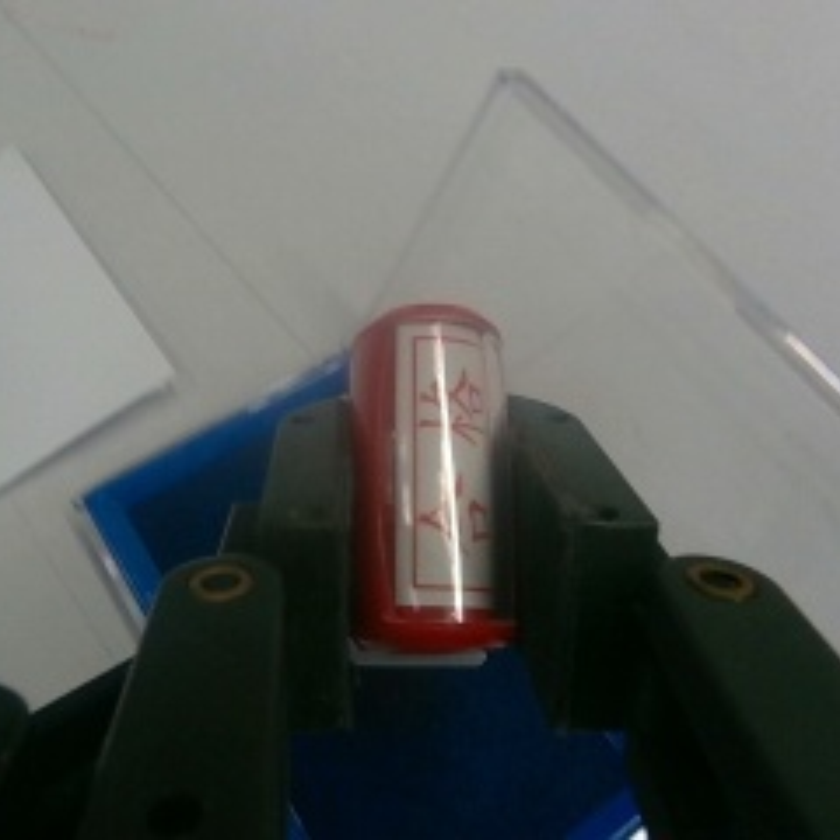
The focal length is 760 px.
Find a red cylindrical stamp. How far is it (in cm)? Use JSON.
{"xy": [425, 351], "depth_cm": 9.4}
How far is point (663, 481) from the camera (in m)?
0.21
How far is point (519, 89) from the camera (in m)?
0.28
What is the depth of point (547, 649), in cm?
7.8
